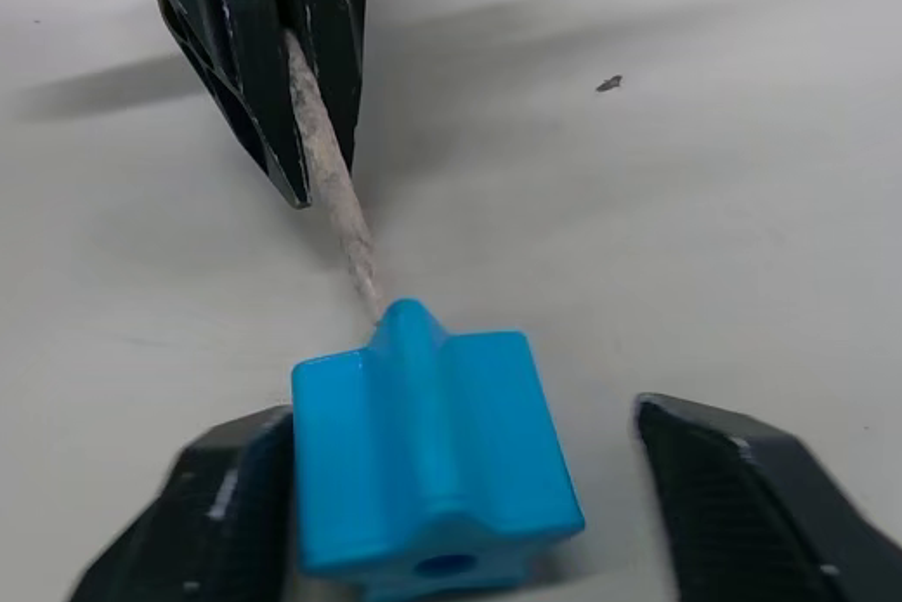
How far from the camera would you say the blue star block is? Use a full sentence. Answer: The blue star block has a depth from the camera of 2.8 inches.
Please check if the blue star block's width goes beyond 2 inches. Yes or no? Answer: no
